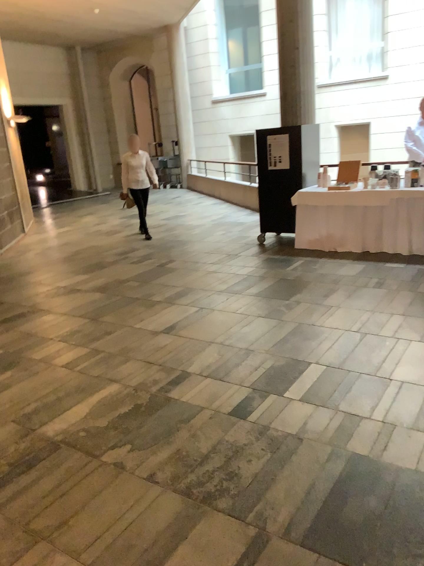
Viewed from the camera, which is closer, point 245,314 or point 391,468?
point 391,468

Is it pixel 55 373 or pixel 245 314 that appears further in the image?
pixel 245 314

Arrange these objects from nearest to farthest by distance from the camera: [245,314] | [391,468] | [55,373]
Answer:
1. [391,468]
2. [55,373]
3. [245,314]

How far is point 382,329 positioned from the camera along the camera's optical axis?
3.50 m

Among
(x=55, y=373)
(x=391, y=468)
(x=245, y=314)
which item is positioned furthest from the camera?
(x=245, y=314)

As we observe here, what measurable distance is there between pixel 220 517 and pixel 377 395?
120 centimetres

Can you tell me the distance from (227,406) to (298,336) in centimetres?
105

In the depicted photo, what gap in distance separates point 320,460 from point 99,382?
1536 millimetres

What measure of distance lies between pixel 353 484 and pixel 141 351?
189cm

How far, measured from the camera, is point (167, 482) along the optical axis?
6.90ft

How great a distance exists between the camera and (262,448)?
2.28m

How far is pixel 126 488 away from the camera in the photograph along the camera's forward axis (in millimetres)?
2086

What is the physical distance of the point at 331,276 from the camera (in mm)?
4859

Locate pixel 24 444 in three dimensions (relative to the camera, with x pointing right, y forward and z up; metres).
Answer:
(-1.00, 2.49, -0.86)

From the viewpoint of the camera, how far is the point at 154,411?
268 cm

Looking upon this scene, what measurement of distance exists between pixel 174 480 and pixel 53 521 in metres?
0.52

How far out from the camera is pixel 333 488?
1981 millimetres

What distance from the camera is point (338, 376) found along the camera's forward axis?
2896 mm

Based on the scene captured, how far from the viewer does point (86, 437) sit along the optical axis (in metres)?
2.48

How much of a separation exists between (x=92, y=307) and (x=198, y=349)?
1561 mm

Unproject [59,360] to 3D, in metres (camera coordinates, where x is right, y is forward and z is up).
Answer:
(-1.13, 3.46, -0.58)

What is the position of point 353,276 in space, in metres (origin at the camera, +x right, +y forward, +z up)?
(1.43, 4.81, 0.05)
